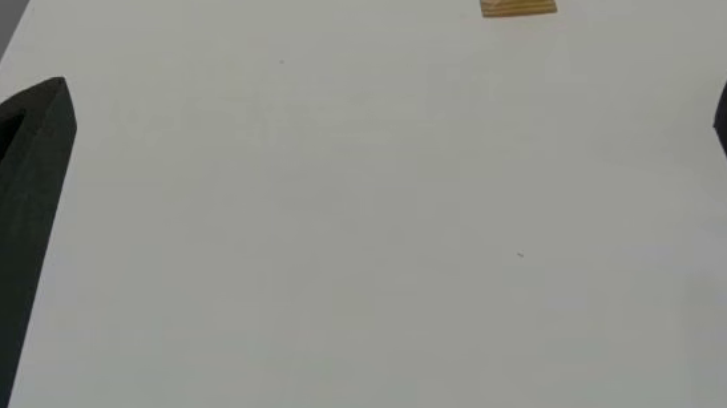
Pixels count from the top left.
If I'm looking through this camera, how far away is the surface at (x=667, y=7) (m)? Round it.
0.54 m
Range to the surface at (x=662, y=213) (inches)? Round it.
17 in
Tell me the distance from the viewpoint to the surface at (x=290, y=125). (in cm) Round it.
49 cm
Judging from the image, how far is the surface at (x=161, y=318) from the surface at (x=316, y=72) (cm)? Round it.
19 cm
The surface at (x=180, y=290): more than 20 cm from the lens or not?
Yes
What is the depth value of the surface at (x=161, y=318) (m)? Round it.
0.40 m
